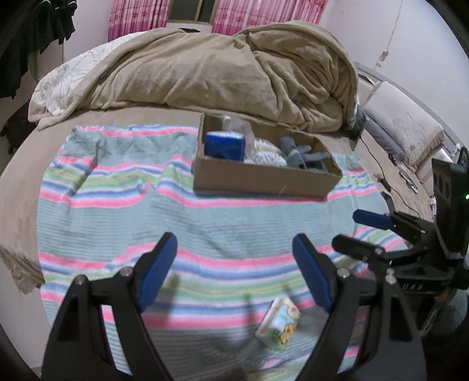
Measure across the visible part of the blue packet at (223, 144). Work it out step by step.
Actual size: about 5.9 cm
Edge pixels: (204, 143), (245, 147)
Size in pixels = sqrt((245 - 204)^2 + (147 - 143)^2) = 41 px
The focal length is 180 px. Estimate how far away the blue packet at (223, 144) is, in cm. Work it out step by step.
Depth = focal length * actual size / size in pixels = 180 * 5.9 / 41 = 25.9 cm
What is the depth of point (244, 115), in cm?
51.2
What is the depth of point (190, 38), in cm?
48.3
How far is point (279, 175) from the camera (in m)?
0.261
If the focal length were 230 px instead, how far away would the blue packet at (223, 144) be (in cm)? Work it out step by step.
Depth = focal length * actual size / size in pixels = 230 * 5.9 / 41 = 33.1 cm
